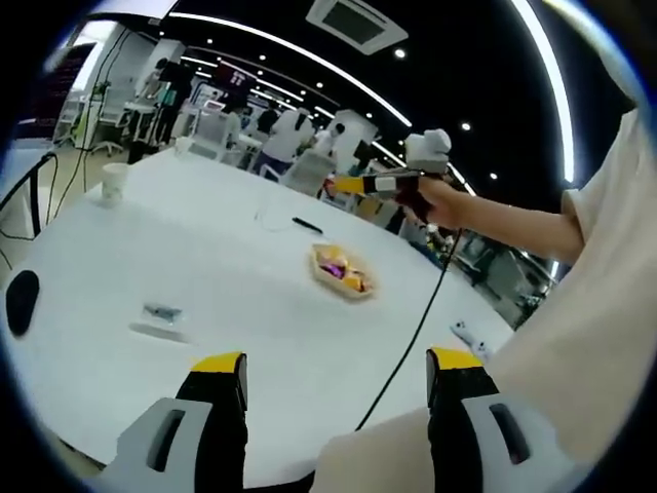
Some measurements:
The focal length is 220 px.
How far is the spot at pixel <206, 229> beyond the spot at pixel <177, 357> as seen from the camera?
roughly 24.8 cm
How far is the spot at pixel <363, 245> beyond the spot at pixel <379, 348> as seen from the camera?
roughly 53.3 cm
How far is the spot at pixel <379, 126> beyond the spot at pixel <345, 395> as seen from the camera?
roughly 478.1 cm
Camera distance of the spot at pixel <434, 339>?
roughly 53.7 cm
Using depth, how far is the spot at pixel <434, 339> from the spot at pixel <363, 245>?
roughly 50.4 cm
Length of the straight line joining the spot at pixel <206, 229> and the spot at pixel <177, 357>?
roughly 32.0 cm
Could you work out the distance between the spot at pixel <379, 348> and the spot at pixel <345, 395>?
roughly 15.2 cm
